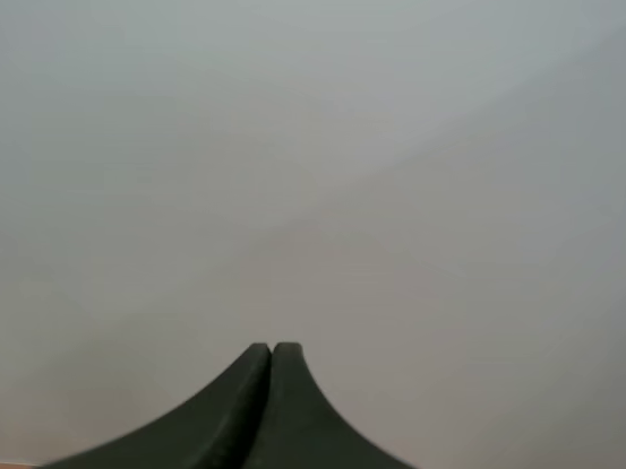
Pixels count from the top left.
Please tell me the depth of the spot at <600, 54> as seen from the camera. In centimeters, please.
28.1 centimeters
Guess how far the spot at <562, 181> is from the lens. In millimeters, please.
316 millimeters
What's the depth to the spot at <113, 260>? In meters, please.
0.356 meters
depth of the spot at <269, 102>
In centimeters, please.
30.0 centimeters
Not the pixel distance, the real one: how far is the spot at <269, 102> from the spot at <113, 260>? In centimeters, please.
18.1 centimeters
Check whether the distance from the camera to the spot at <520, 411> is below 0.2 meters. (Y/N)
N
